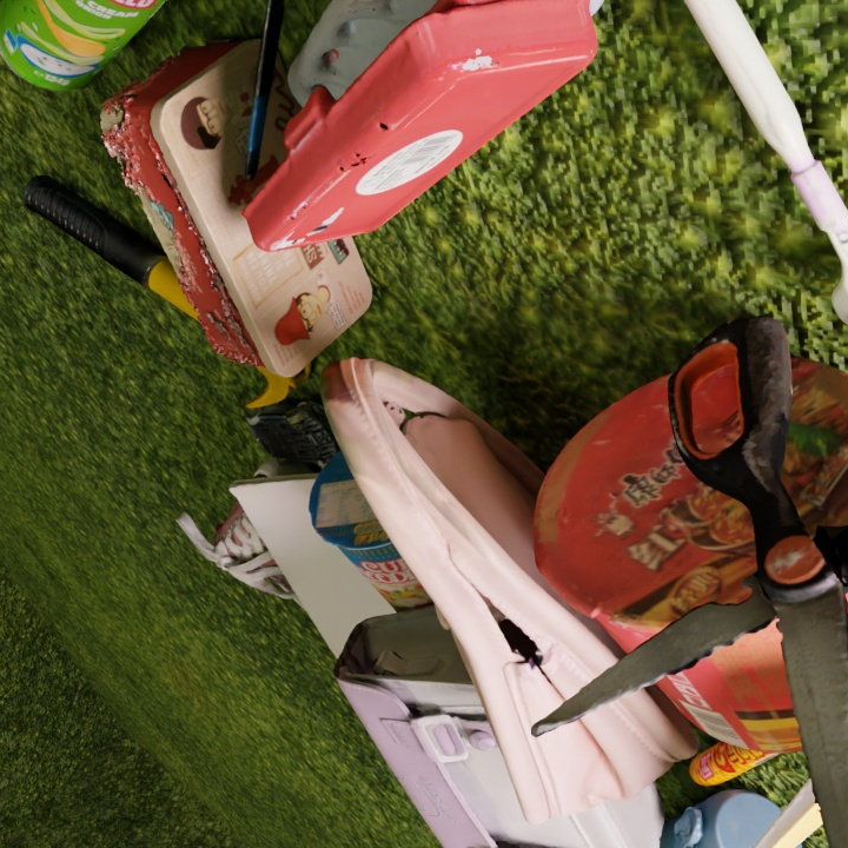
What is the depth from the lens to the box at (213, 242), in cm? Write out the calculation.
Edges: (168, 59), (321, 351)
Physical size across the line of sight ~ 18.2 cm
Size in the image = sqrt((321 - 168)**2 + (351 - 59)**2) = 330 px
Focal length ~ 1080 px
Depth = focal length * physical size / size in the image = 1080 * 18.2 / 330 = 59.6 cm
